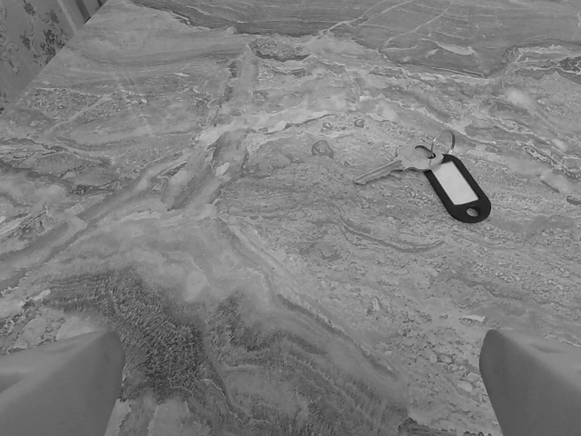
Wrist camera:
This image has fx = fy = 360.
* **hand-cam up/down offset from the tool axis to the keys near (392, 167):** 1.0 centimeters up
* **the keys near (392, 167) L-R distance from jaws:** 5.3 centimeters to the right
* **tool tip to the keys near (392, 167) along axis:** 13.0 centimeters
